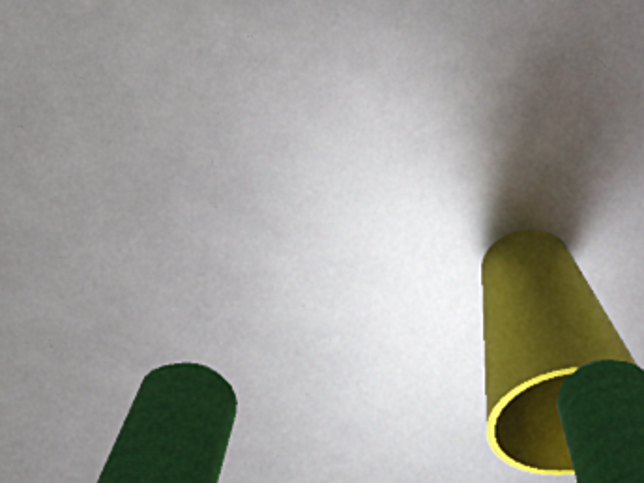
distance from camera to the spot at pixel (289,156) (m):
0.295
depth to the cup @ (536,345) (m):
0.239
the spot at pixel (530,337) distance from viewpoint (m):
0.244
